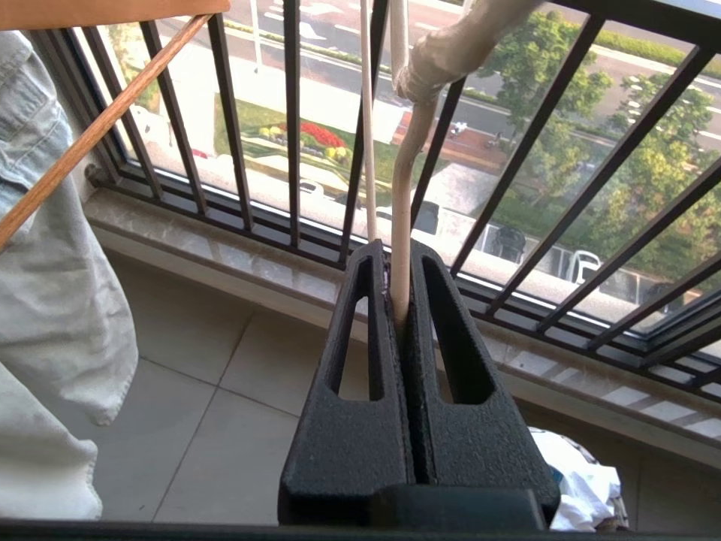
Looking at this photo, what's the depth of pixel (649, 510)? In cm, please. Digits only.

138.1

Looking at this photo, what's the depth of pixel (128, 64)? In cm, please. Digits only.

104.0

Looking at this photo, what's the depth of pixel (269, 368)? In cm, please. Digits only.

139.3

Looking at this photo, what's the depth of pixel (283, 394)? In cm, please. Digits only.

137.1

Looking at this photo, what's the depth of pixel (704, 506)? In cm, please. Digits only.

140.8

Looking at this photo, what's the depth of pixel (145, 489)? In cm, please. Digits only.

123.8

